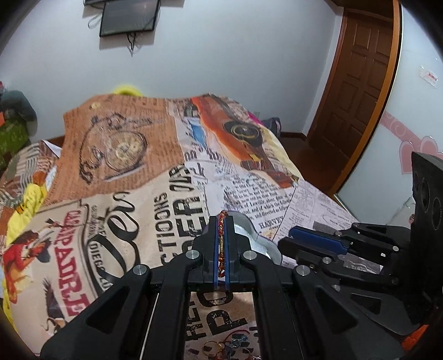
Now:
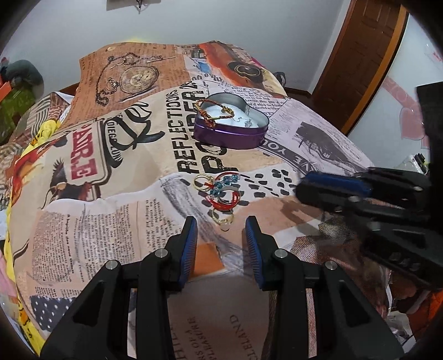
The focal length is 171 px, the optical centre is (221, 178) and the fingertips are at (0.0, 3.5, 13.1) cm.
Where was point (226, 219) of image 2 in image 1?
out of view
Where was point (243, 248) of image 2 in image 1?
out of view
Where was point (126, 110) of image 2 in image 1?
[108, 219]
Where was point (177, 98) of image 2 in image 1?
[168, 213]
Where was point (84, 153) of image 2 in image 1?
[72, 286]
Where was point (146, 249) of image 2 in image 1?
out of view
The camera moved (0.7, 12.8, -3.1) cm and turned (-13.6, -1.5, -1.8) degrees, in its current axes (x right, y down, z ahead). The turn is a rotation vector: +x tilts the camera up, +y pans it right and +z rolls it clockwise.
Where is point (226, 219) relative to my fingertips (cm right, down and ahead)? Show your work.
Match in image 1: out of view, so can't triangulate
Depth ≈ 14.5 cm
Right of the camera = (x − centre x) × depth ÷ focal length = (226 − 221) × 14.5 ÷ 171 = 0.4 cm
Down from the camera = (y − centre y) × depth ÷ focal length = (219 − 178) × 14.5 ÷ 171 = 3.5 cm
From the fingertips = (right, down, depth) − fingertips = (0.4, 3.5, 14.5) − (0.0, 3.5, 13.1) = (0.4, 0.0, 1.4) cm
If I closed now, would that point be between the fingertips? maybe
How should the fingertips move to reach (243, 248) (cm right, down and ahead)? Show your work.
Match in image 1: out of view, so can't triangulate
Depth ≈ 12.7 cm
Right of the camera ≈ 1.7 cm
Down from the camera ≈ 5.6 cm
From the fingertips = (right, down, depth) − fingertips = (1.7, 5.6, 12.7) − (0.0, 3.5, 13.1) = (1.7, 2.1, -0.4) cm
If I closed now, would that point be between the fingertips? no
